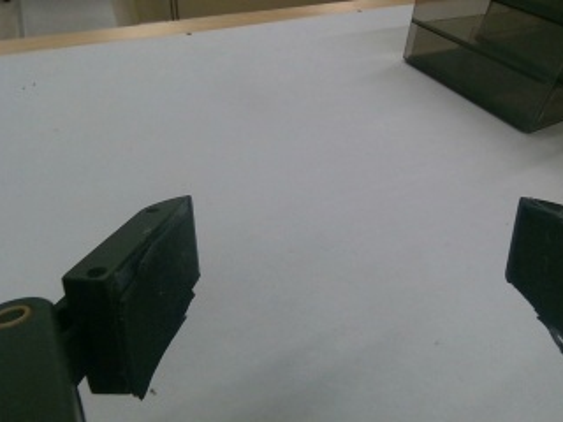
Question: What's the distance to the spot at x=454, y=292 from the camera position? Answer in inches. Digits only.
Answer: 5.9

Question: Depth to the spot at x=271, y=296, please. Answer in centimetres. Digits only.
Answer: 14.9

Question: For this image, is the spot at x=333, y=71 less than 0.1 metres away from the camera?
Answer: no

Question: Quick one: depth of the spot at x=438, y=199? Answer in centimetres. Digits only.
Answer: 19.3

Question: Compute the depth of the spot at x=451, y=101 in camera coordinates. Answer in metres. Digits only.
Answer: 0.278

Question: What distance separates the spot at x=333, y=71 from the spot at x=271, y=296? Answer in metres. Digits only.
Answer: 0.225

